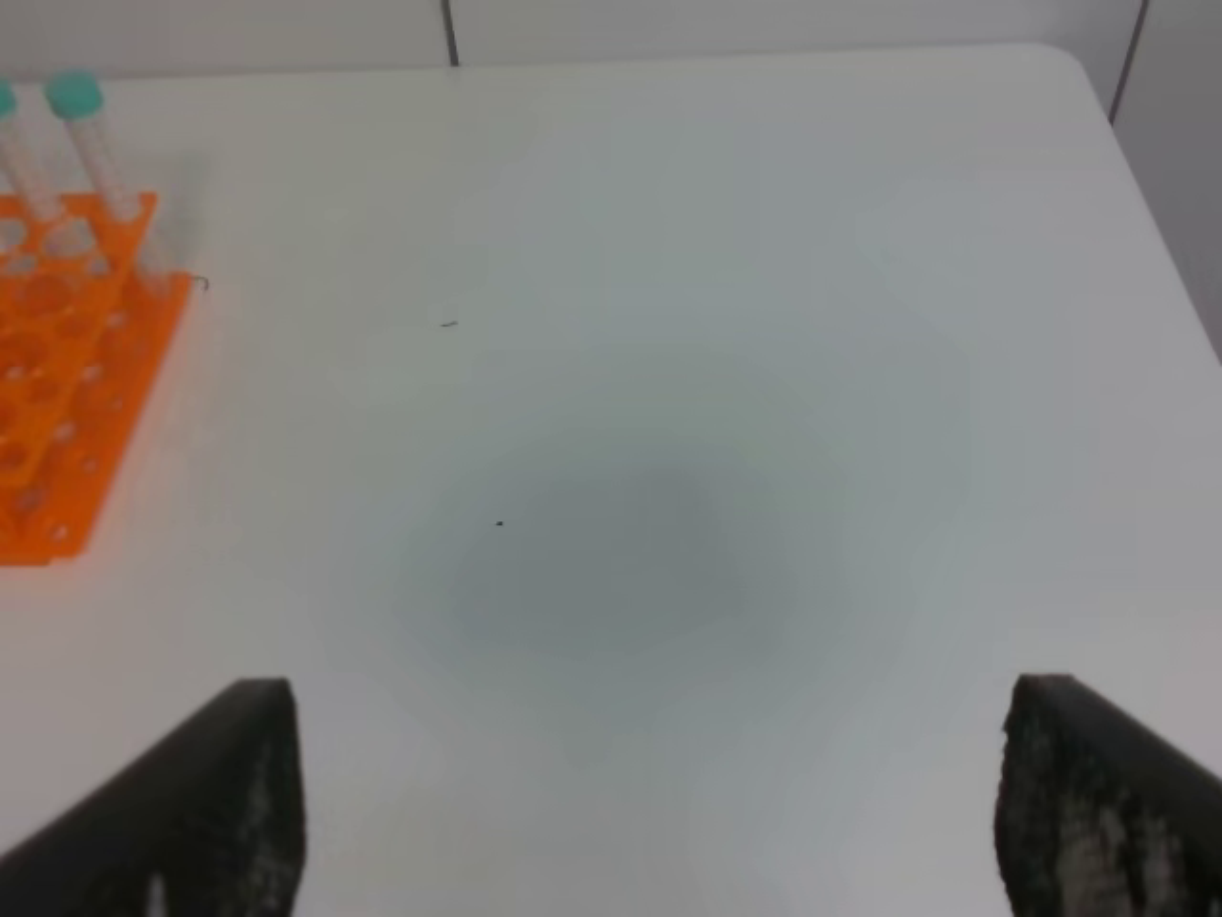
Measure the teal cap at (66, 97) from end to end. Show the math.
Actual size: about 2.1 cm
Endpoints: (50, 106), (96, 83)
Size in the image = sqrt((96 - 50)^2 + (106 - 83)^2) = 51 px
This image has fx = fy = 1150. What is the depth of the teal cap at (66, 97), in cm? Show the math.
Distance = focal length * actual size / size in the image = 1150 * 2.1 / 51 = 47.4 cm
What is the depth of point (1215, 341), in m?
0.843
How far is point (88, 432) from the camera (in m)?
0.483
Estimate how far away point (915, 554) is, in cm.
44.9
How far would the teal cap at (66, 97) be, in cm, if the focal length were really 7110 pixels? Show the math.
Distance = focal length * actual size / size in the image = 7110 * 2.1 / 51 = 292.8 cm
